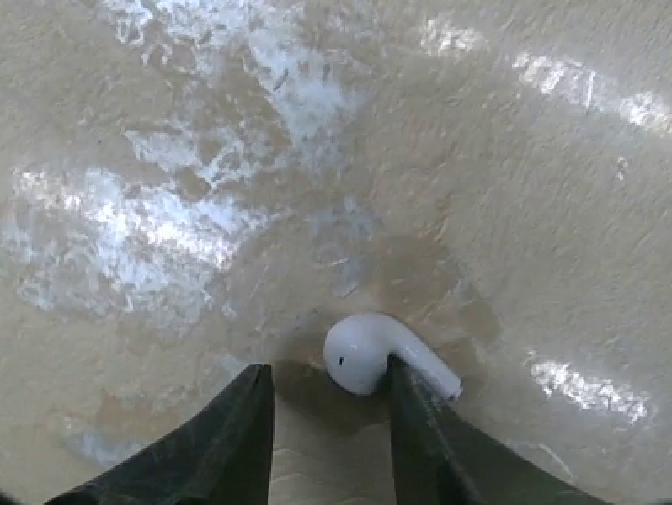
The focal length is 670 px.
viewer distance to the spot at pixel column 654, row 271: 5.4in
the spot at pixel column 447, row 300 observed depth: 5.7in
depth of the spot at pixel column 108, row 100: 5.8in
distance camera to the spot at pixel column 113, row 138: 5.9in
